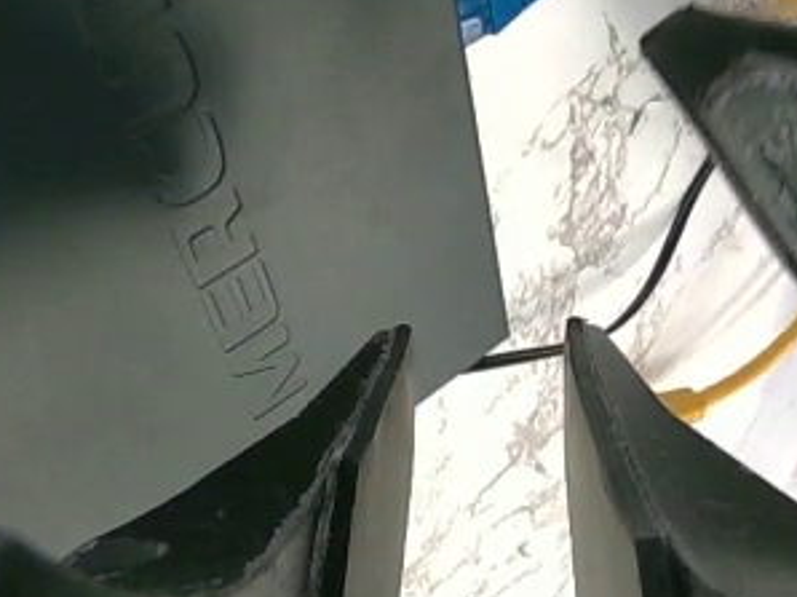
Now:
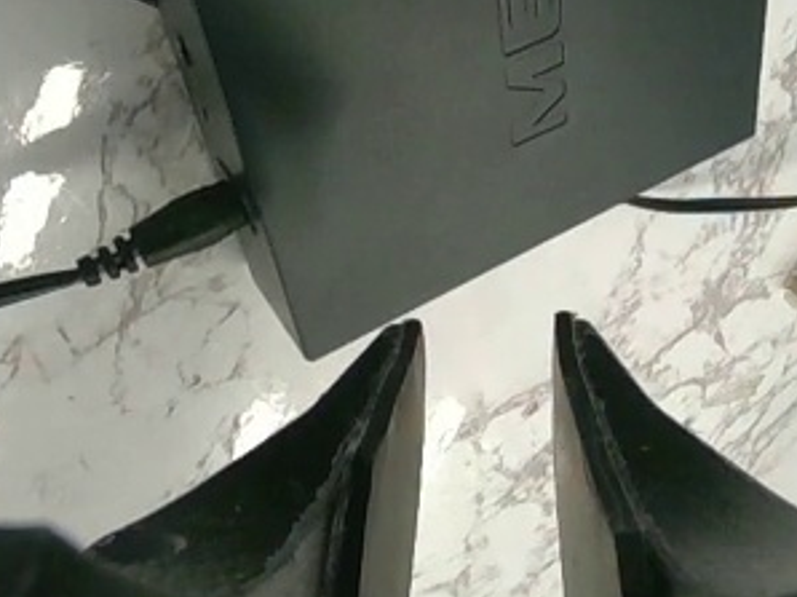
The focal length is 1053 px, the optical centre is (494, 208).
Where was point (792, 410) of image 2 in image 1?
hidden
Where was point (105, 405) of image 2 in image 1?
out of view
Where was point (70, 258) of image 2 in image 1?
out of view
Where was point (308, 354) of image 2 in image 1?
out of view
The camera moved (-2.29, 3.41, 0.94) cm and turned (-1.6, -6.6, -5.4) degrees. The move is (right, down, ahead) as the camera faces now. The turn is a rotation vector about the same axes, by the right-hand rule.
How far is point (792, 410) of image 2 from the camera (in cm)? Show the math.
In image 1: hidden, so can't triangulate
Estimated depth ≈ 36.6 cm
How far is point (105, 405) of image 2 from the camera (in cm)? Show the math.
In image 1: out of view, so can't triangulate
Estimated depth ≈ 19.4 cm
